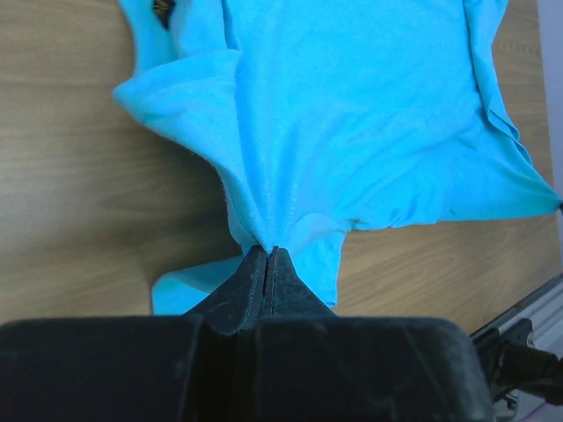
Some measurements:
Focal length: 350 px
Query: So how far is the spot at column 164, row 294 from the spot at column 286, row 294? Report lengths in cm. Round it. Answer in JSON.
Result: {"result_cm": 18}
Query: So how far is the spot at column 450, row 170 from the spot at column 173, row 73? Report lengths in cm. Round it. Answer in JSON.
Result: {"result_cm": 35}
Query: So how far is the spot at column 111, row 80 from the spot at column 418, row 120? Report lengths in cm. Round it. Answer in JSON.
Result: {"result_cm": 32}
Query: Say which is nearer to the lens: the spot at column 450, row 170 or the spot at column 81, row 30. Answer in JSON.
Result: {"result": "spot at column 81, row 30"}
